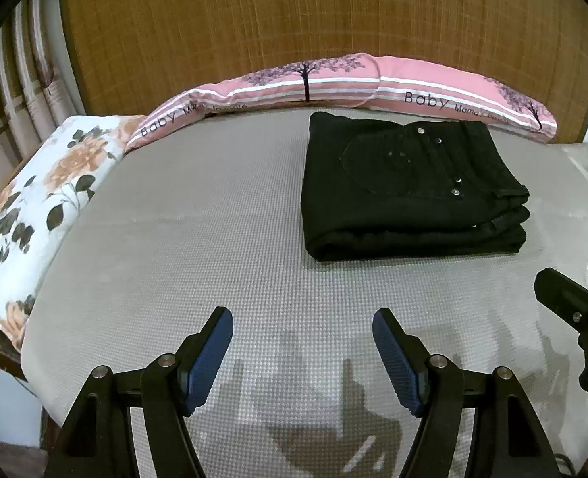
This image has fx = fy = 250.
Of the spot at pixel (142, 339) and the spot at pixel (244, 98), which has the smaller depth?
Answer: The spot at pixel (142, 339)
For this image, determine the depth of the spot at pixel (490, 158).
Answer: 0.228 meters
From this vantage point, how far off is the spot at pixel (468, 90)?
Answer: 0.356 meters
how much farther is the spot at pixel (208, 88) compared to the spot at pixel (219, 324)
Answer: 0.332 meters
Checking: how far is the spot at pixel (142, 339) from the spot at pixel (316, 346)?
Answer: 0.159 meters
